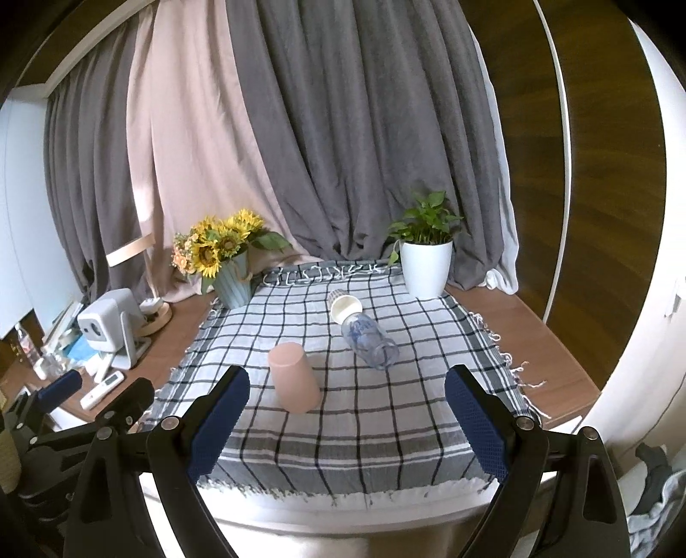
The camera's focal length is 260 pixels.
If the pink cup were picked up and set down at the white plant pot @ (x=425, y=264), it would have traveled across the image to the right.
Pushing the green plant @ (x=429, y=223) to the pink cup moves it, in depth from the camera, closer
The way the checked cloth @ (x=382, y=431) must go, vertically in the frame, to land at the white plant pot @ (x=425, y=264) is up.
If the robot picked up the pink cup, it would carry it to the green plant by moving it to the right in the frame.
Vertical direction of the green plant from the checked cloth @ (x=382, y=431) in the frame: up
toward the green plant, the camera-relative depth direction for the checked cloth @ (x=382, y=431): farther
